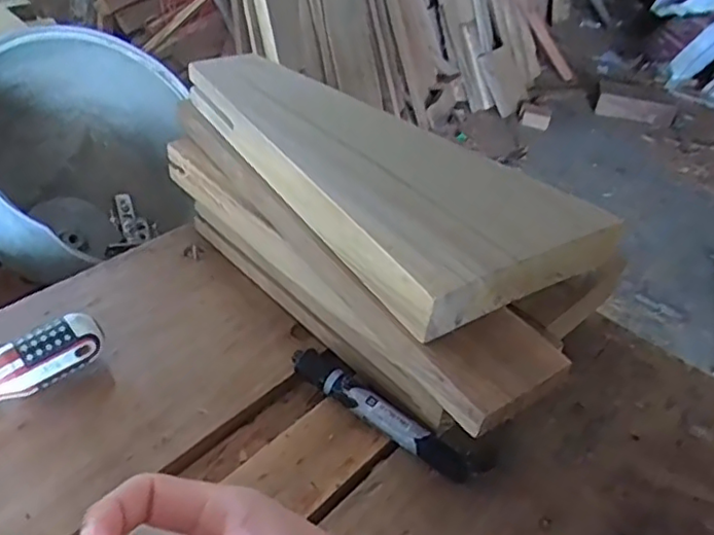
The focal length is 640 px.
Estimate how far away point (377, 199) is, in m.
0.43
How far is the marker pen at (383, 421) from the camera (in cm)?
41.0
